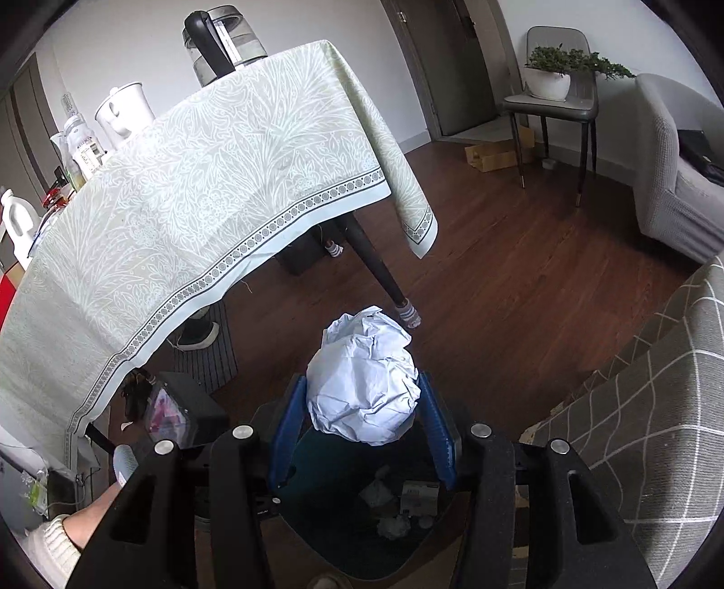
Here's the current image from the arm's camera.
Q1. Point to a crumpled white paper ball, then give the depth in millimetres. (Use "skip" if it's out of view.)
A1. <362, 380>, 105 millimetres

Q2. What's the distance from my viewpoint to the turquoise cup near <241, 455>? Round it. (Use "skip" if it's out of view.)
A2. skip

